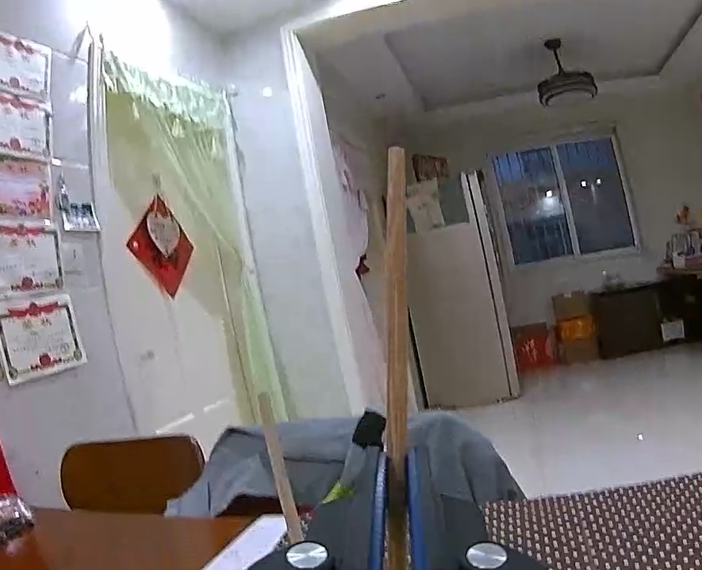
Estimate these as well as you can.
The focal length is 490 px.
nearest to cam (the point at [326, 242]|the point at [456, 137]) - The point at [326, 242]
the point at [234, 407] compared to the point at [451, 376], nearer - The point at [234, 407]
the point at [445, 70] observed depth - 3.58 m
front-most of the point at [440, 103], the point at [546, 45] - The point at [546, 45]
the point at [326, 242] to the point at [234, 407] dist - 0.93 m
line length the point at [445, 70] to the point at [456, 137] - 0.88 m
